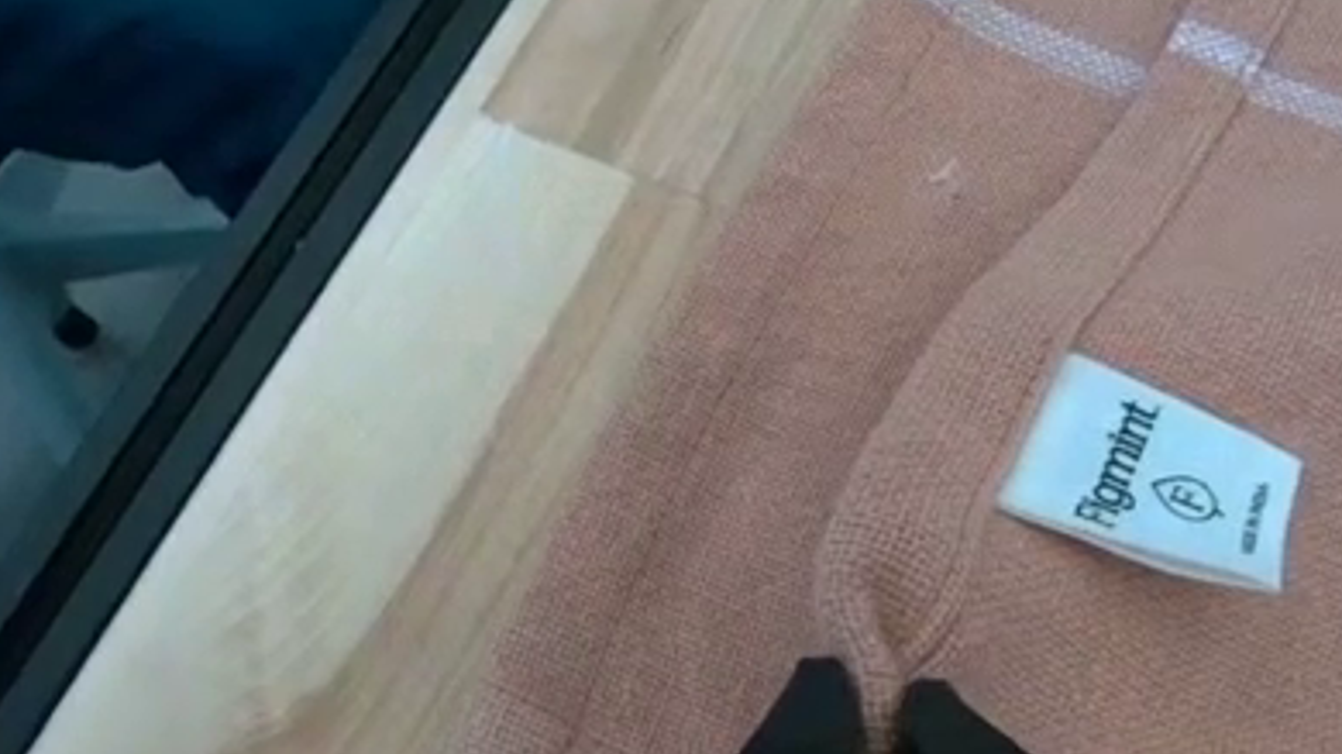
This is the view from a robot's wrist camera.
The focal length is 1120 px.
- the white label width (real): 1.4 inches.
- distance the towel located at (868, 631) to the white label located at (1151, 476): 1.7 inches.
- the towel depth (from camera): 4.9 inches.
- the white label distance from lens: 5.4 inches.
